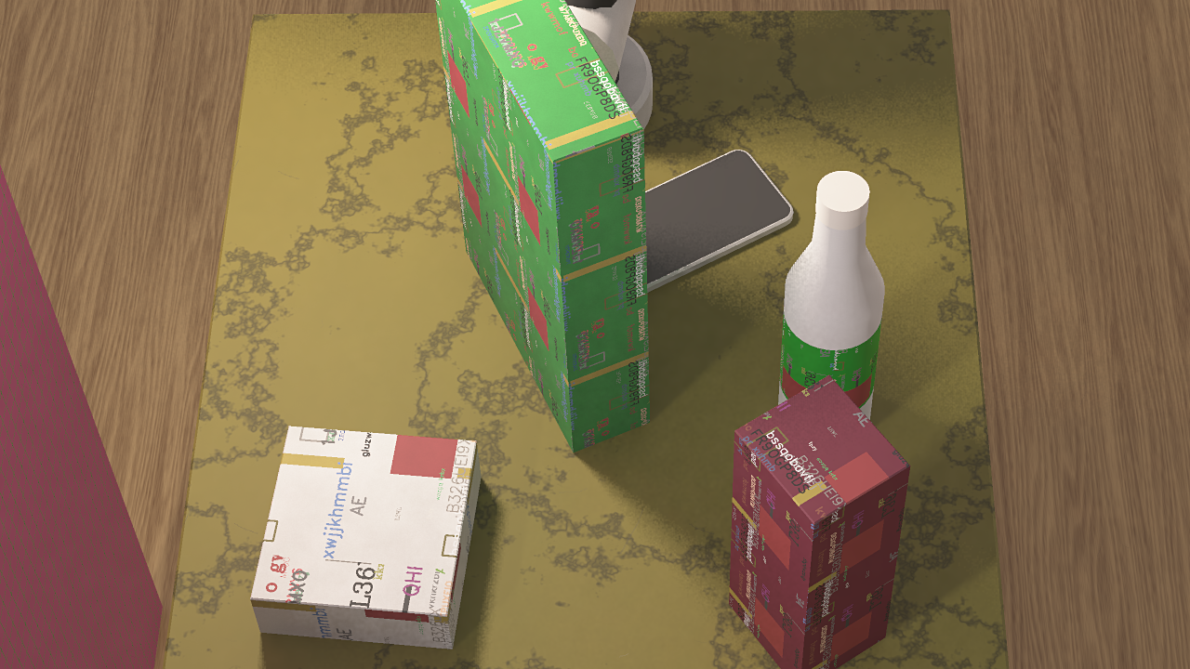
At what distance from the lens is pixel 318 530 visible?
1.463 m

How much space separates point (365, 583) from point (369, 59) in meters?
0.464

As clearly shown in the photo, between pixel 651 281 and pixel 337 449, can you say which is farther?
pixel 651 281

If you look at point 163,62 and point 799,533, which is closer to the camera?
point 799,533

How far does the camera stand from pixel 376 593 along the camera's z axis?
4.712 ft

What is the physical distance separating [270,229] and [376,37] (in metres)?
0.189

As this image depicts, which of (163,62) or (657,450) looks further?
(163,62)

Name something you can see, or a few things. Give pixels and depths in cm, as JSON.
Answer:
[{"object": "phone", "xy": [709, 215], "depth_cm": 164.0}, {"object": "box", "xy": [367, 537], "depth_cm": 145.9}]

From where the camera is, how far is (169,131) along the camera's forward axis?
2933mm

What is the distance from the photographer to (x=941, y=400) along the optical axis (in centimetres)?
155.6

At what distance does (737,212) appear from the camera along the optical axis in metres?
1.641

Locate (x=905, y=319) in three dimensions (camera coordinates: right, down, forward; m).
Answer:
(0.207, -0.010, 1.595)

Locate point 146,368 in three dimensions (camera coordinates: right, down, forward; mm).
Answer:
(-513, 39, 2728)

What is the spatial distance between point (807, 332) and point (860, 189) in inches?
4.37

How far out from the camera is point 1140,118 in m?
2.898

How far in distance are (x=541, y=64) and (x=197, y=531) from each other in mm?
396

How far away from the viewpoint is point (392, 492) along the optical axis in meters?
1.477

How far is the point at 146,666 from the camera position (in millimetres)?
2470
